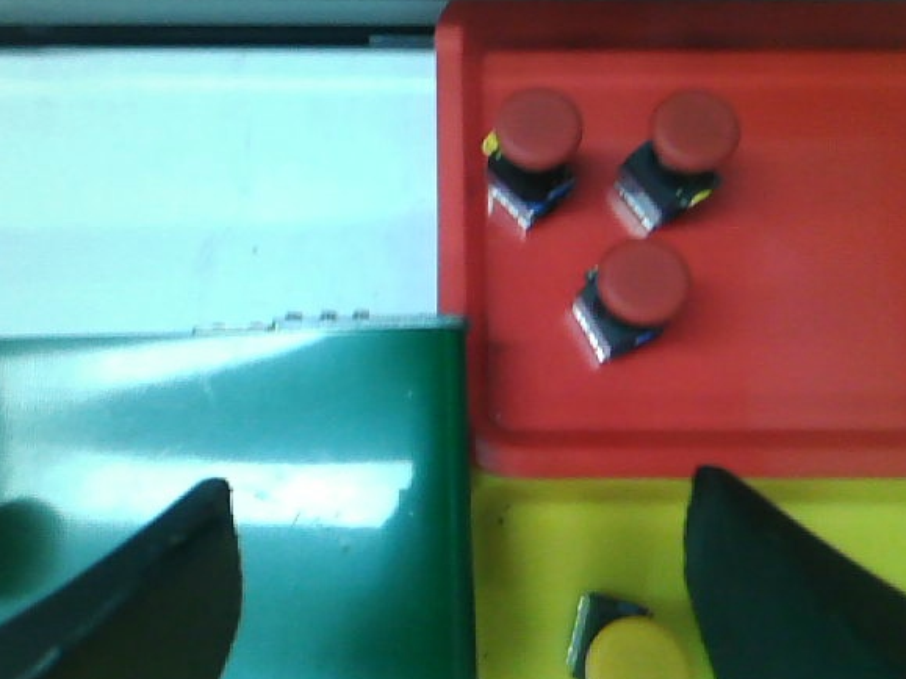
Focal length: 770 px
### Which side of the red tray @ (812, 355) would you tap to send it away from the middle of the picture, right or left?
left

### If the photo is trimmed a little at a time from the bottom, which of the red button @ (537, 127) or the yellow button @ (639, 675) gets cut off first?
the yellow button

### If this photo were flipped left-to-right, on which side would the red tray @ (812, 355) appear, right or left?
left

